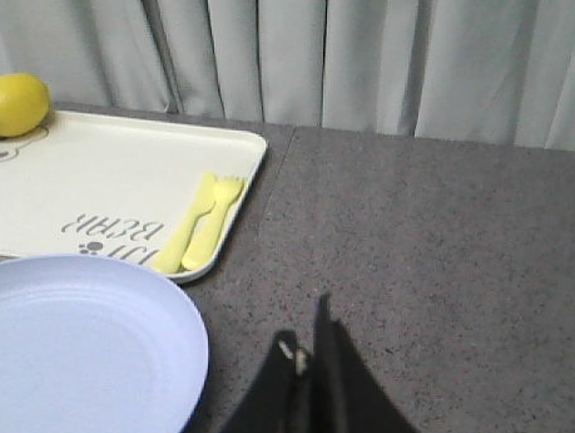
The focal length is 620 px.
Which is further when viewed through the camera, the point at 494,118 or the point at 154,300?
the point at 494,118

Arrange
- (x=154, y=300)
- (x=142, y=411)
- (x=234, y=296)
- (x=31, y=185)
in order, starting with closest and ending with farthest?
(x=142, y=411)
(x=154, y=300)
(x=234, y=296)
(x=31, y=185)

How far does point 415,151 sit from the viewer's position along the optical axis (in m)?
0.70

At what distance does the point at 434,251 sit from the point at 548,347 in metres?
0.13

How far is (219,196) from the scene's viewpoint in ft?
1.91

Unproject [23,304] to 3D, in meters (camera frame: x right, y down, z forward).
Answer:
(-0.192, 0.064, 0.456)

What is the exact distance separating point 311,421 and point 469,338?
1.254ft

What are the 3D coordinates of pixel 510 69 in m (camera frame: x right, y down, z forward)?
(0.243, -0.160, 0.668)

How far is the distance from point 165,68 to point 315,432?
2.224ft

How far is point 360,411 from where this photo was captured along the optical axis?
0.08 m

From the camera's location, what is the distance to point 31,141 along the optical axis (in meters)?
0.68

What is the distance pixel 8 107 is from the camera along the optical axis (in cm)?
66.4

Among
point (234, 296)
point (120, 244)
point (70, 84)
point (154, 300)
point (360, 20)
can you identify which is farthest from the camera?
point (70, 84)

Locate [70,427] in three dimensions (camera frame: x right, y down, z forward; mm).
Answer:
(-130, 127, 379)

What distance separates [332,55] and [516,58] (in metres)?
0.20

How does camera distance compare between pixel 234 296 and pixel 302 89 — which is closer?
pixel 234 296

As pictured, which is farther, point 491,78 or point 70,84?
point 70,84

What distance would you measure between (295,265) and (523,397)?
0.654 feet

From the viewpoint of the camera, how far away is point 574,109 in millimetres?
680

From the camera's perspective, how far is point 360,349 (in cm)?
43.8

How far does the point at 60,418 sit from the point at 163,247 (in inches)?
6.76

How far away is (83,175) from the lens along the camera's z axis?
0.62 metres

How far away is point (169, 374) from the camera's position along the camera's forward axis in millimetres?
402
